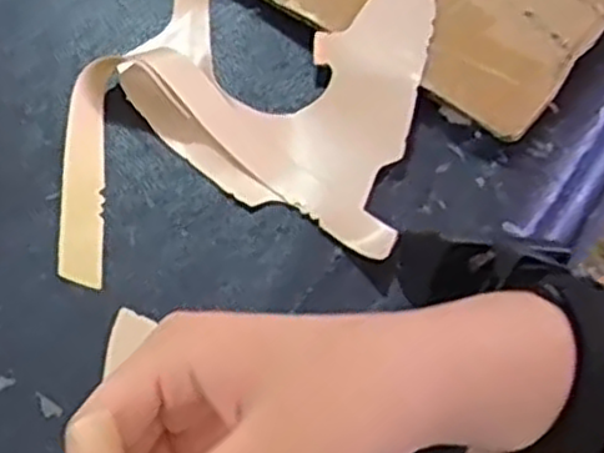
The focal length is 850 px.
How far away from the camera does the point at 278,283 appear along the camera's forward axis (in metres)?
0.388

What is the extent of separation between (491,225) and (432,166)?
0.137 feet

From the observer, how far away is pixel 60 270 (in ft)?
1.230

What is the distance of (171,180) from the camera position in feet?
1.334

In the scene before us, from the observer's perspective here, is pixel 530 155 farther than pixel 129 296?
Yes

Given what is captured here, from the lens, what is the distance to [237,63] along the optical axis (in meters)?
0.452

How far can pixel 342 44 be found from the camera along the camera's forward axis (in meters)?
0.441

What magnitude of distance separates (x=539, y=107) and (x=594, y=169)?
5.2cm

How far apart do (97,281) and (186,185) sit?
0.065 meters

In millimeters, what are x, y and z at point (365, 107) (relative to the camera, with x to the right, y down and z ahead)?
(31, -60, 426)

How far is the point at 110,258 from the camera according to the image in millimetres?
382

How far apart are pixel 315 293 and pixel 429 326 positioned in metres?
0.114

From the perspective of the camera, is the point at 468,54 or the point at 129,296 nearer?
the point at 129,296

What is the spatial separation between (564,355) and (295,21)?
24.0 cm

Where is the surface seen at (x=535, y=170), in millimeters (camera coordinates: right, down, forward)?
(112, -28, 427)

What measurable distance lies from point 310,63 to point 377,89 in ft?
0.129

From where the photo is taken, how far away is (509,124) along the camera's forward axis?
0.419m

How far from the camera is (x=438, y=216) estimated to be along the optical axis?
0.408 meters

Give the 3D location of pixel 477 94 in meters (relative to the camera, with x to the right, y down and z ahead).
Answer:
(0.085, -0.066, 0.425)

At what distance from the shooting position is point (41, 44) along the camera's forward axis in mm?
440
